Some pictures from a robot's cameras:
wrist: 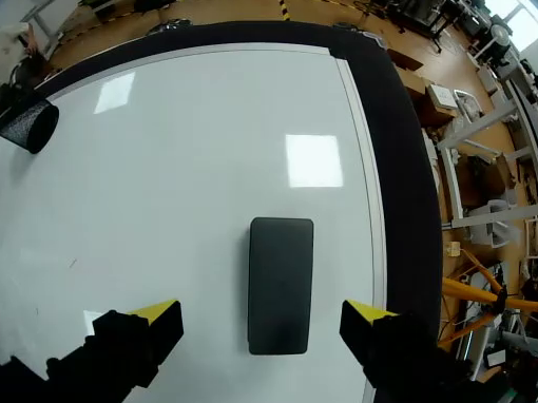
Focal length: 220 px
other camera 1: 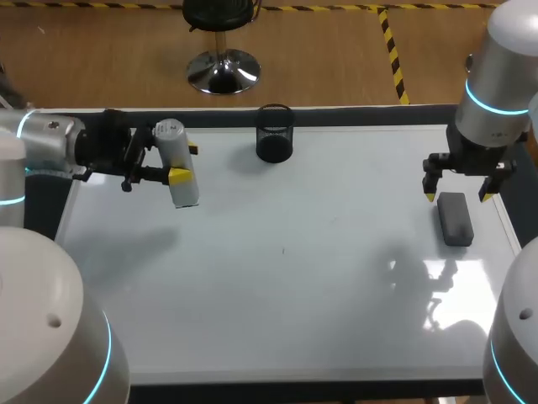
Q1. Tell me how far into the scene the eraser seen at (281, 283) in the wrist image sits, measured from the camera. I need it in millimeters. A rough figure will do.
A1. ~158 millimeters

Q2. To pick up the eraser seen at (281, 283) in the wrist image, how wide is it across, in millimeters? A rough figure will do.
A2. ~47 millimeters

